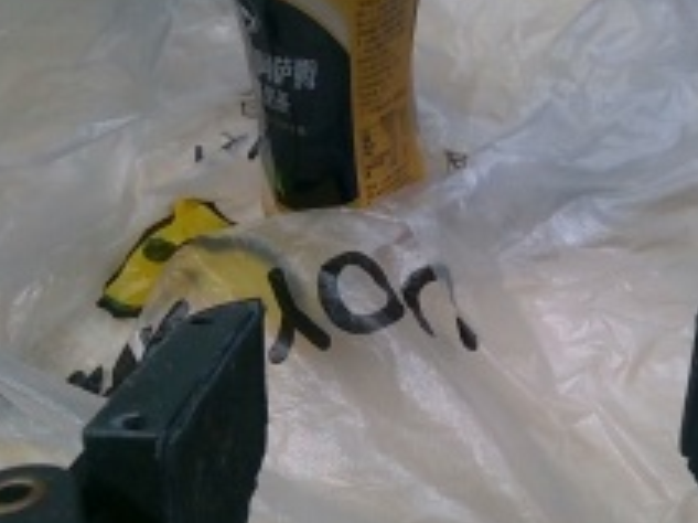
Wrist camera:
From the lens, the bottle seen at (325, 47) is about 19.4cm away.
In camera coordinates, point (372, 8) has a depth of 19.0cm.
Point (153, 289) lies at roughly 23.0cm from the camera.
